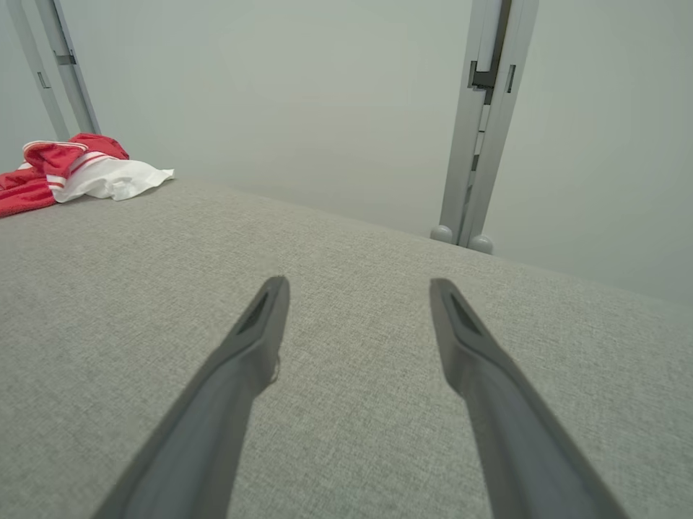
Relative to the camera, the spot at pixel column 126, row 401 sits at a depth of 19 cm.
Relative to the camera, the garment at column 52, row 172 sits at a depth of 39 cm.
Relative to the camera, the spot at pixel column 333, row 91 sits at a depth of 61 cm.
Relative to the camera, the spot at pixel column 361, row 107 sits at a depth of 60 cm.
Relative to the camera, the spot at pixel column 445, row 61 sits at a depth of 51 cm.
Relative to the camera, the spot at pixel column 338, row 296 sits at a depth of 26 cm.
